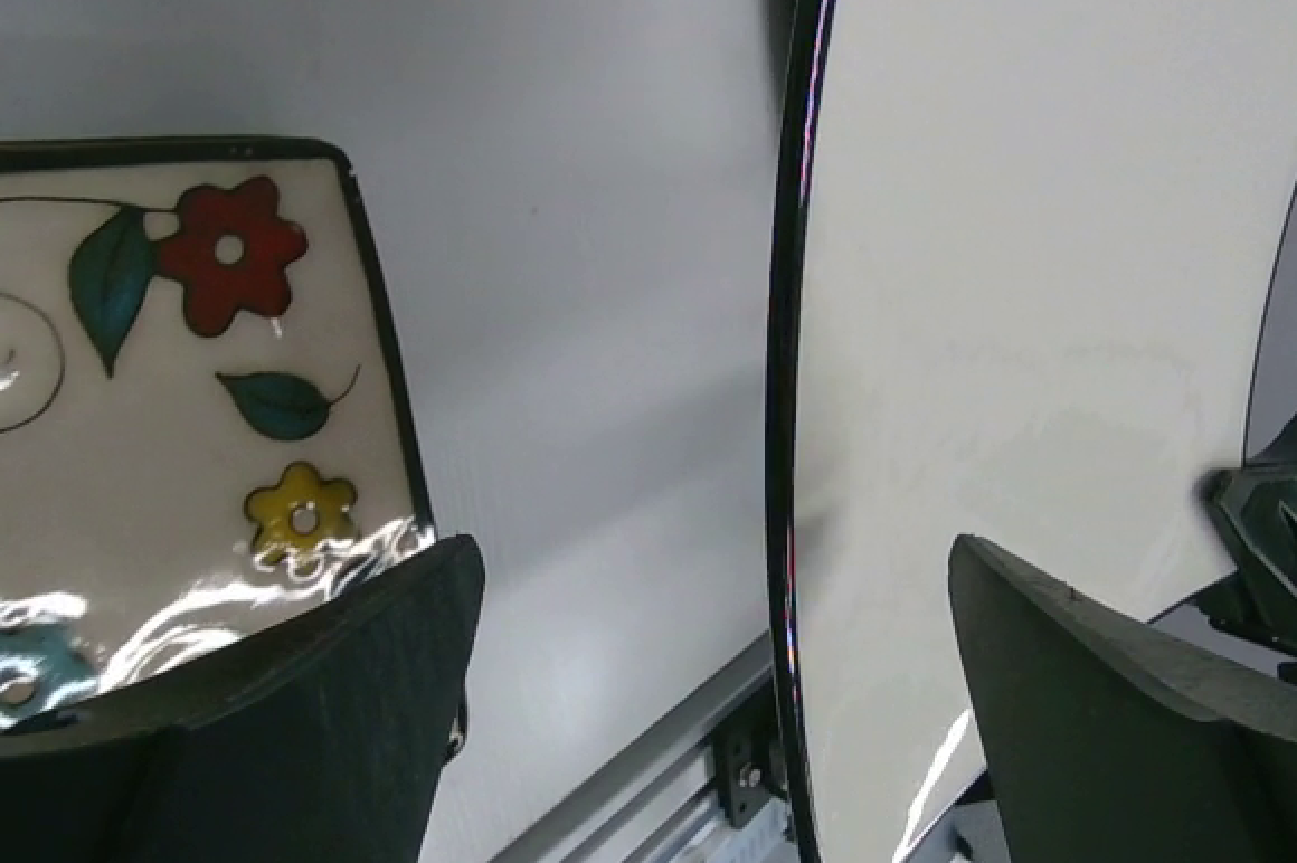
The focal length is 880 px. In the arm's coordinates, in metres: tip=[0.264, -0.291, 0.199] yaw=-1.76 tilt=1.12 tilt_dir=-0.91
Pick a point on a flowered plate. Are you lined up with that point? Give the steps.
Flowered plate: pixel (211, 472)
Where the gripper would land, going straight down: (239, 466)
Error right in the image ≈ -0.008 m
Error up in the image ≈ -0.001 m
Image right, in the arm's axes = (cos(yaw), sin(yaw)) = (cos(-1.76), sin(-1.76)) = (-0.188, -0.982)
Image up, in the arm's axes = (-sin(yaw), cos(yaw)) = (0.982, -0.188)
Move = error right · image right + error up · image up = -0.008 · (-0.188, -0.982) + (-0.001) · (0.982, -0.188) = (0.001, 0.008) m
Goal = tip + move = (0.264, -0.291) + (0.001, 0.008) = (0.265, -0.283) m
Length of the move = √(0.001² + 0.008²) = 0.008 m
Lined up (within 0.02 m)? 0.008 < 0.02, so yes
